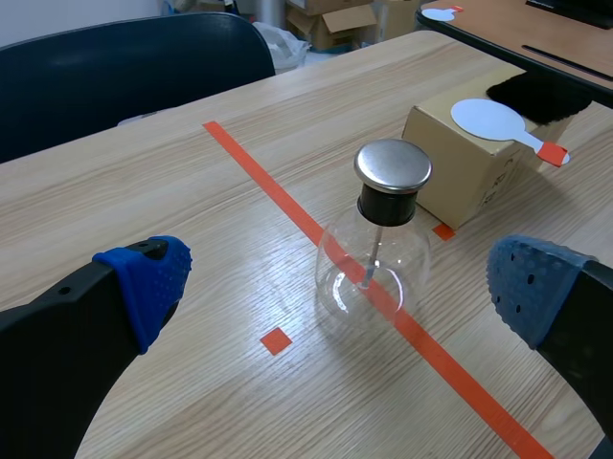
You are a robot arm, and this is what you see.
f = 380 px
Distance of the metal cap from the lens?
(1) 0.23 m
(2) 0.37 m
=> 1
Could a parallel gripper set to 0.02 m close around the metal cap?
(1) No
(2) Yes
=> 1
